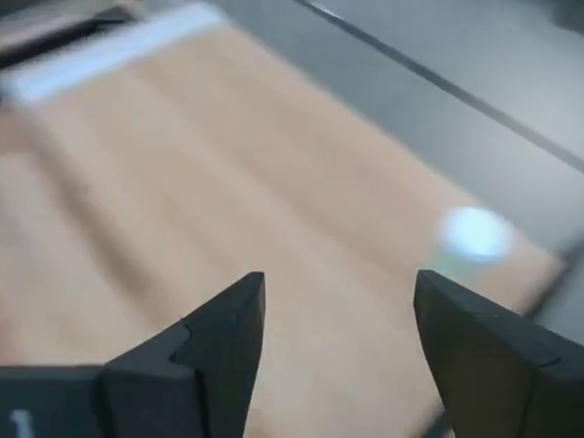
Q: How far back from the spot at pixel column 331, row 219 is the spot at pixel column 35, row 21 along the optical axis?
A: Roughly 38.4 cm farther from the camera.
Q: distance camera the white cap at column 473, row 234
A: Somewhere near 25.2 cm.
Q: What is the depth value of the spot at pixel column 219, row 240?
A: Roughly 24.9 cm.
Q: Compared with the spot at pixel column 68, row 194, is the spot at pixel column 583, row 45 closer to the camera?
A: Nope.
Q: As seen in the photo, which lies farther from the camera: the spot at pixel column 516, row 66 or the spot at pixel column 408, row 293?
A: My answer is the spot at pixel column 516, row 66.
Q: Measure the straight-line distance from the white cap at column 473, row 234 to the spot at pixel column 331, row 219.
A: approx 9.3 cm
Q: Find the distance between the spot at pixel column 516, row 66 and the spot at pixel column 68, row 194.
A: The distance is about 220.0 cm.
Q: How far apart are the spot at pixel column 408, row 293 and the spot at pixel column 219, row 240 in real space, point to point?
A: About 11.9 cm apart.
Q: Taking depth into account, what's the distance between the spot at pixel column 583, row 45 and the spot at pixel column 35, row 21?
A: Best guess: 252.6 cm.
